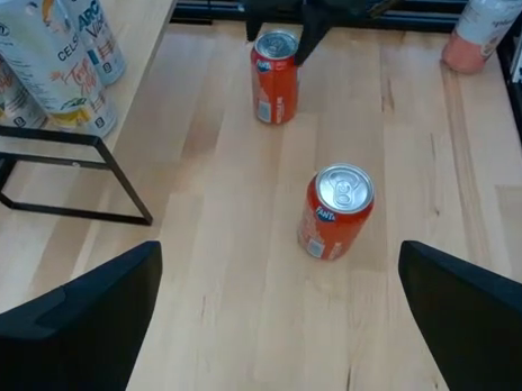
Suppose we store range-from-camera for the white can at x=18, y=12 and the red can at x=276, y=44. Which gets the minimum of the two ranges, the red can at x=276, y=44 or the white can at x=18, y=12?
the white can
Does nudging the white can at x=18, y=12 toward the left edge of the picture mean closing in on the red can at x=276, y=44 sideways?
no
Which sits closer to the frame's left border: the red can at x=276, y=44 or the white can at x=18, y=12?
the white can
